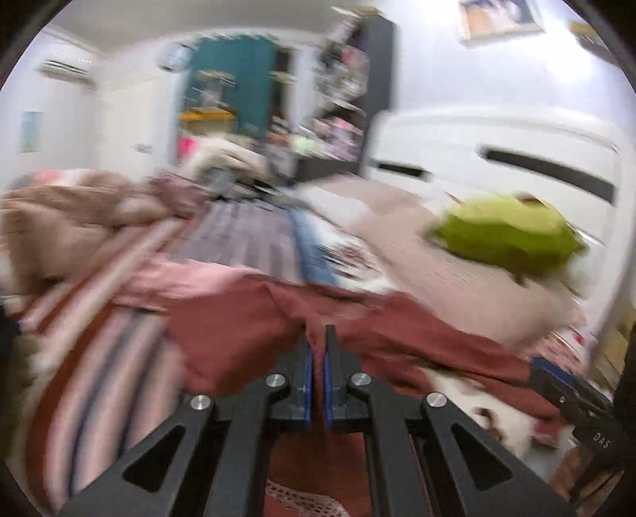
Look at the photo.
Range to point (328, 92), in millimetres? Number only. 1987
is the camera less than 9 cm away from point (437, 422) yes
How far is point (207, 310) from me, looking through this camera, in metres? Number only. 0.370
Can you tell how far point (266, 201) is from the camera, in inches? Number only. 54.0
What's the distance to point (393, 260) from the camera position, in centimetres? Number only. 60.6
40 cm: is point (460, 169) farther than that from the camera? yes
